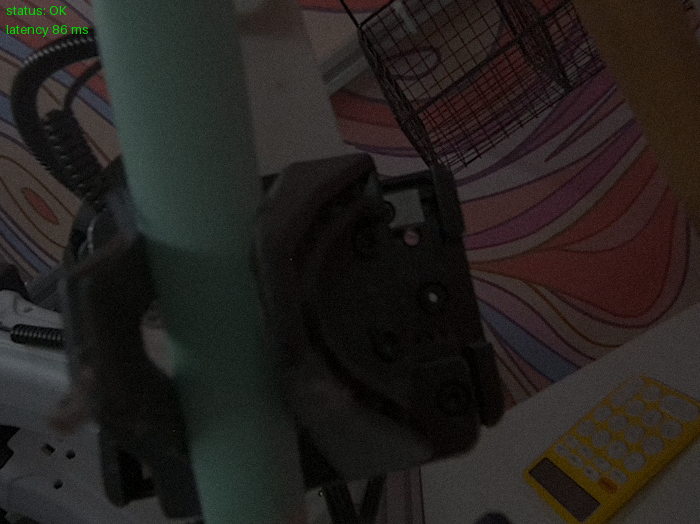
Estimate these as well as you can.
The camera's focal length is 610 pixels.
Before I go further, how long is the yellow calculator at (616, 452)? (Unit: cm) It measures roughly 14.0 centimeters.
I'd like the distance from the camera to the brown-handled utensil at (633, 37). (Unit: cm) I'd estimate 13.7 centimeters.
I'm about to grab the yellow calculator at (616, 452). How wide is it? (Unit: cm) I'd estimate 7.4 centimeters.
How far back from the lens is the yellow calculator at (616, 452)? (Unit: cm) Approximately 49.1 centimeters.
